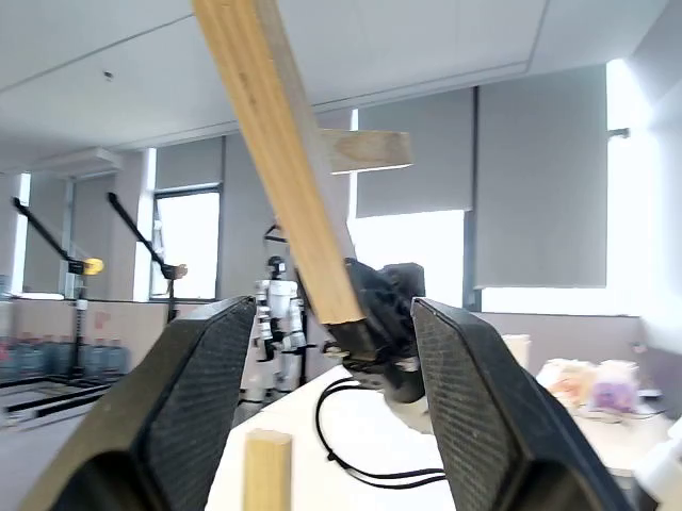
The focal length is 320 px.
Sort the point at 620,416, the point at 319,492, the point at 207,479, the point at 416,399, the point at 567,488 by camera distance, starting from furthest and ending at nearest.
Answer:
the point at 620,416, the point at 319,492, the point at 416,399, the point at 207,479, the point at 567,488

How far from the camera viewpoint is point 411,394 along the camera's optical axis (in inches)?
11.64

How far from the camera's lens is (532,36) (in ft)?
6.598

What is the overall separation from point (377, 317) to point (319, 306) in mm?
46

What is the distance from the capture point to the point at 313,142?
23.1 centimetres

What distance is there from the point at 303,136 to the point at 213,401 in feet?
0.615

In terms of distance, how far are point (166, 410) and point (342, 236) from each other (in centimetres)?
18.0

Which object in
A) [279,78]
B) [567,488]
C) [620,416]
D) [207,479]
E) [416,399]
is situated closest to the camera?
[567,488]

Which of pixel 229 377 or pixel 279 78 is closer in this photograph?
pixel 229 377

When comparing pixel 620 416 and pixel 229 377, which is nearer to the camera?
pixel 229 377

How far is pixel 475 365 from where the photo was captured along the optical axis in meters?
0.066

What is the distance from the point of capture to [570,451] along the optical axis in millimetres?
54

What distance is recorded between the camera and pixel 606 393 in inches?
37.02

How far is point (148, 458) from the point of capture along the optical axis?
0.191ft

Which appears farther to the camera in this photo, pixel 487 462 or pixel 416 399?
pixel 416 399

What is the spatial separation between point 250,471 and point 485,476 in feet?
0.787

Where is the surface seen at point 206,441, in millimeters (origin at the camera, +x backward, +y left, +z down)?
(-72, 30, 36)

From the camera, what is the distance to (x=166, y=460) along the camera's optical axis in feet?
0.202

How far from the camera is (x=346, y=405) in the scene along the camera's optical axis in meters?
0.971

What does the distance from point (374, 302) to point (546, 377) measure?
40.66 inches

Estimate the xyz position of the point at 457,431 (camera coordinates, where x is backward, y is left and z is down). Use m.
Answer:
(-0.072, -0.026, 0.034)

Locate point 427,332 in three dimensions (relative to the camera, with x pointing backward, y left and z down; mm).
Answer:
(-89, -24, 15)
